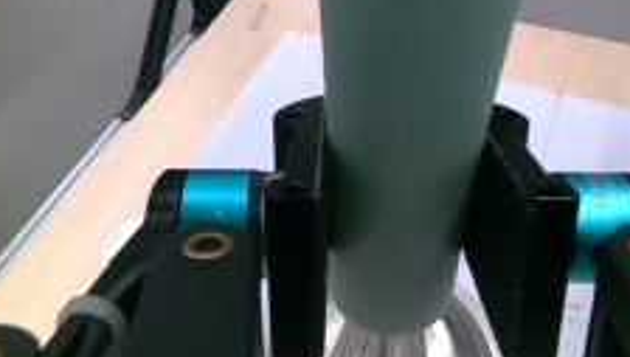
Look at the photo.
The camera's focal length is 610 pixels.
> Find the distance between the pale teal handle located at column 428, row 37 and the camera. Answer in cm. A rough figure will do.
Roughly 7 cm.
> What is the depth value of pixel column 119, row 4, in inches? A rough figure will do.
Roughly 65 in.
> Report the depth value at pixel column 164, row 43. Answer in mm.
Roughly 1342 mm.
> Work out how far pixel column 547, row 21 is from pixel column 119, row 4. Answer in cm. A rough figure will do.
Roughly 113 cm.
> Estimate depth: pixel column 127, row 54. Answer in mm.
Roughly 1527 mm.
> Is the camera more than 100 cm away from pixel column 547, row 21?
Yes.
